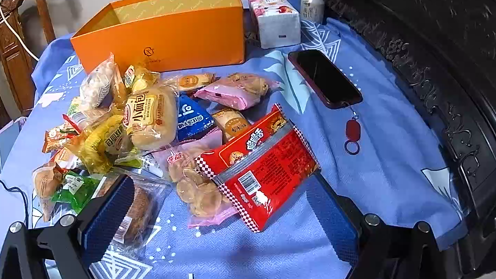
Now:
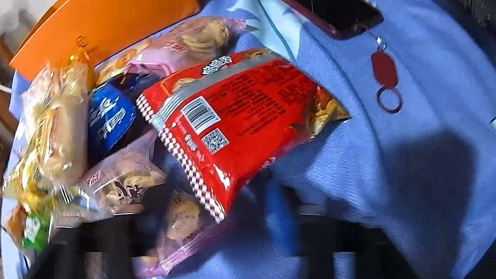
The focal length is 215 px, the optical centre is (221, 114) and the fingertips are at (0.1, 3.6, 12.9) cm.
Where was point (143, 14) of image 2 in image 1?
[202, 51]
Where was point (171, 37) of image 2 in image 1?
[233, 82]
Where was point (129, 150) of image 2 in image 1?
[204, 140]
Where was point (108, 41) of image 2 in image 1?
[169, 59]
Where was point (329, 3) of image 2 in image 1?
[329, 83]
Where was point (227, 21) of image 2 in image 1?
[267, 80]
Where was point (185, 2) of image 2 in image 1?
[235, 54]
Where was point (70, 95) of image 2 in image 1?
[172, 91]
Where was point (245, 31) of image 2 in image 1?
[277, 89]
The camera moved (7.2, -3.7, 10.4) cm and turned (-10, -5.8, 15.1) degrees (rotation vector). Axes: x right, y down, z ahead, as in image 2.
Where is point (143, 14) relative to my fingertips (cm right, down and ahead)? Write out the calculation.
Same point in image 1: (202, 51)
Lens distortion: too large to triangulate
Depth by eye ≈ 24.7 cm
Right of the camera ≈ -10.3 cm
Down from the camera ≈ -13.2 cm
From the fingertips = (right, down, depth) - fingertips = (-10.3, -13.2, 24.7) - (0.1, 3.6, 12.9) = (-10.4, -16.8, 11.8) cm
Would the fingertips close on that exact spot? no
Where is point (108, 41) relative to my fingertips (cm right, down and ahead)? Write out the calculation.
Same point in image 1: (169, 59)
Lens distortion: too large to triangulate
Depth by eye ≈ 26.4 cm
Right of the camera ≈ -16.3 cm
Down from the camera ≈ -10.6 cm
From the fingertips = (right, down, depth) - fingertips = (-16.3, -10.6, 26.4) - (0.1, 3.6, 12.9) = (-16.4, -14.2, 13.5) cm
Would the fingertips close on that exact spot? no
